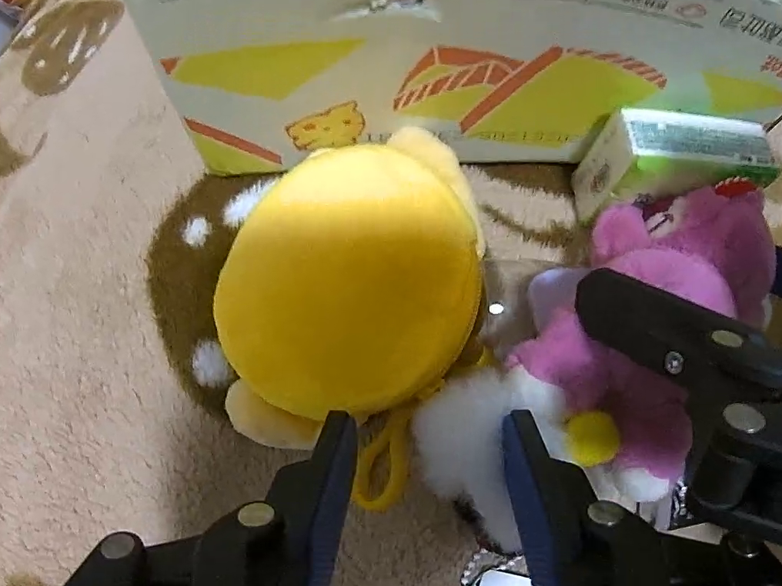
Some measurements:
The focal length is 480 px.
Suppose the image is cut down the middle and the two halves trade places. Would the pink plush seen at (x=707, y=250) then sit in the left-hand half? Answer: yes
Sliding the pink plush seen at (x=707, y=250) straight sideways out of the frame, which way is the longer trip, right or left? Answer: left
